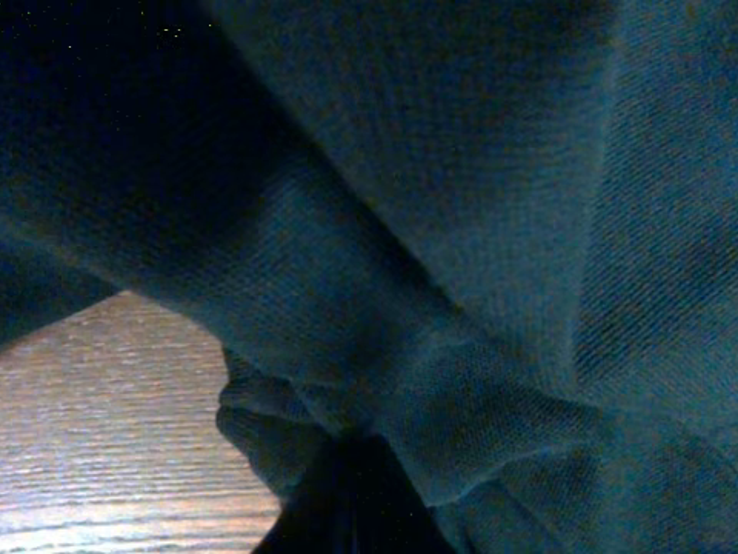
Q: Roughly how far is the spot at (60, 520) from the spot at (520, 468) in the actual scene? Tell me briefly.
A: Somewhere around 13.4 centimeters.
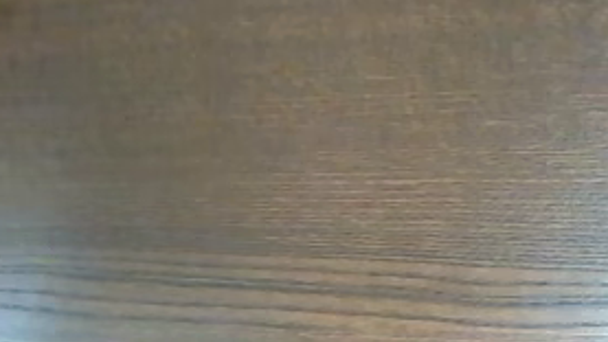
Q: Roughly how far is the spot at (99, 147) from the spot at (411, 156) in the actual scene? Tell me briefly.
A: Somewhere around 15.5 centimeters.
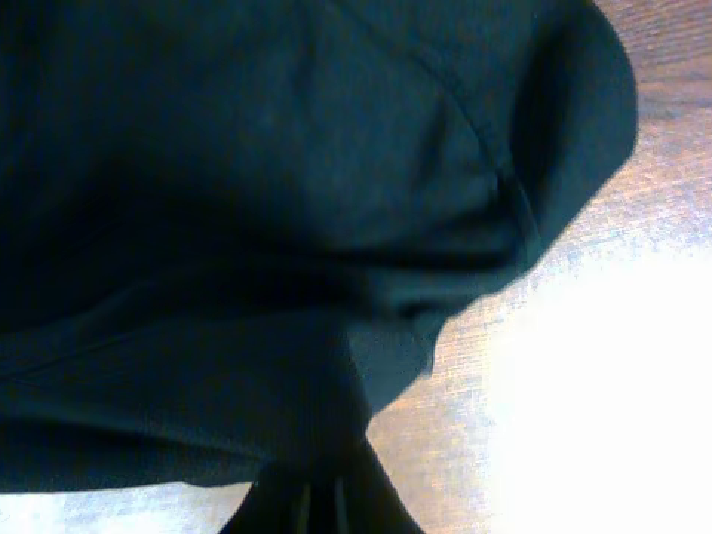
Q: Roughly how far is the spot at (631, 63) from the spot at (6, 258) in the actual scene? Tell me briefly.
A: Somewhere around 30.5 centimeters.
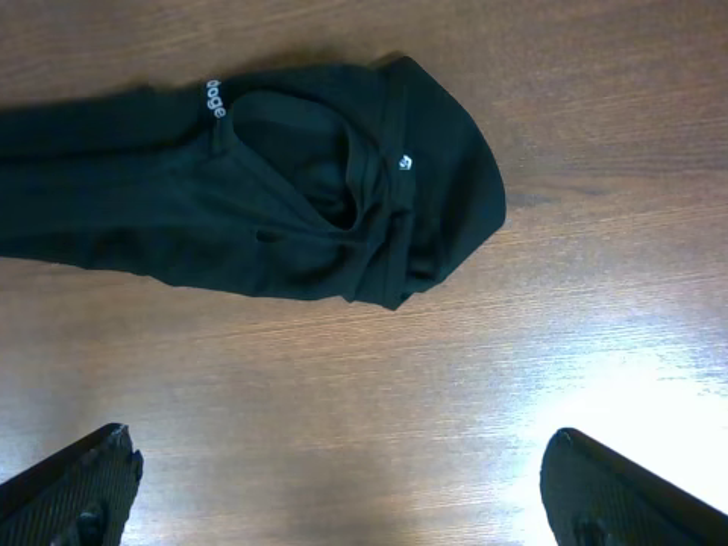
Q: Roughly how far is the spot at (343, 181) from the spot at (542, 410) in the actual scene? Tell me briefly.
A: Somewhere around 24.5 centimeters.
